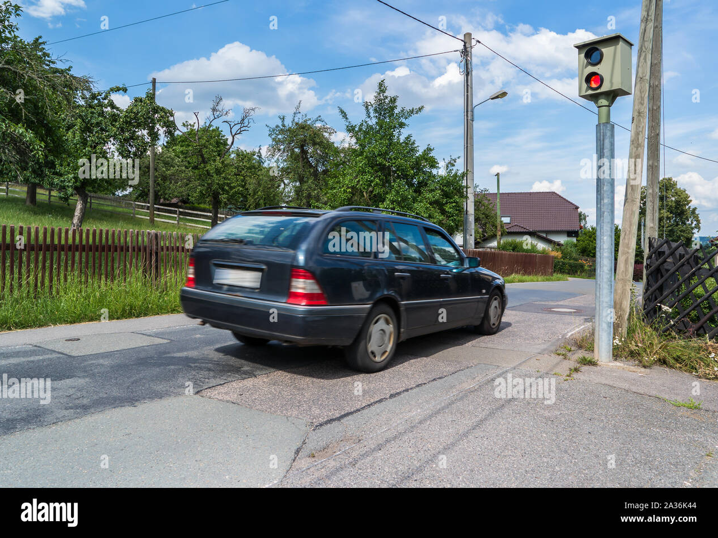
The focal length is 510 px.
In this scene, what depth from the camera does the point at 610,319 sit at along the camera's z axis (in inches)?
231

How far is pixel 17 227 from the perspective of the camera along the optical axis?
8.11 m

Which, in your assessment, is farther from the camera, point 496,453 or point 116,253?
point 116,253

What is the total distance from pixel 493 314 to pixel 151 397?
17.5 feet

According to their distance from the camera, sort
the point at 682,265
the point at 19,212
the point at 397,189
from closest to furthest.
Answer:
1. the point at 682,265
2. the point at 397,189
3. the point at 19,212

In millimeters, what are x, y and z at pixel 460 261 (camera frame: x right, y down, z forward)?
(1398, -105, 6958)

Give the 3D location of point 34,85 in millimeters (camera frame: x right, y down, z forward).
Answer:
(-10957, -6180, 17086)

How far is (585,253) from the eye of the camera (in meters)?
50.0

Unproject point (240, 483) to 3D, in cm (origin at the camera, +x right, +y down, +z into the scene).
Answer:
(-64, 116, 274)

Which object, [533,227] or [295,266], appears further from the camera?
[533,227]

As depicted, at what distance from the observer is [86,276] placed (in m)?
8.89

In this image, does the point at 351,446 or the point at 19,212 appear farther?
the point at 19,212

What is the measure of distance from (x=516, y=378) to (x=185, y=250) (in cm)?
793

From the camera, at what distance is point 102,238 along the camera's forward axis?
362 inches

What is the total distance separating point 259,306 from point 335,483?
2.23 m

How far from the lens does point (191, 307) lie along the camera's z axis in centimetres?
524

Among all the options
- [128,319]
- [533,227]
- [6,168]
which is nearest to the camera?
[128,319]

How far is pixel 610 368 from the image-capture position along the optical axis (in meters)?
5.79

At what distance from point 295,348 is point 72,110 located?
54.2 ft

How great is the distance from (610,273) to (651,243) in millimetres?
2120

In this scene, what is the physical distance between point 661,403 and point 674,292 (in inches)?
105

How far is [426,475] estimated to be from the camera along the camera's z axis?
2.90 meters

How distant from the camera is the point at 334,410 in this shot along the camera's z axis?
13.2 ft
